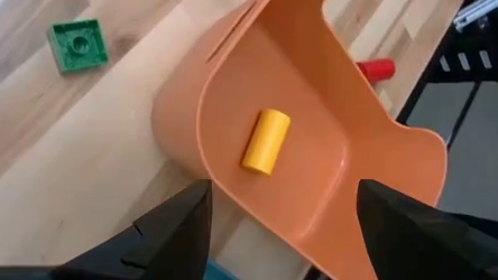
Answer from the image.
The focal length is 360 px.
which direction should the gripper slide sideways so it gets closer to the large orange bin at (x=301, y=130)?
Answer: right
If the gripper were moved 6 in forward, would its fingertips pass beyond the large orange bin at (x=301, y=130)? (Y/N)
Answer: N.
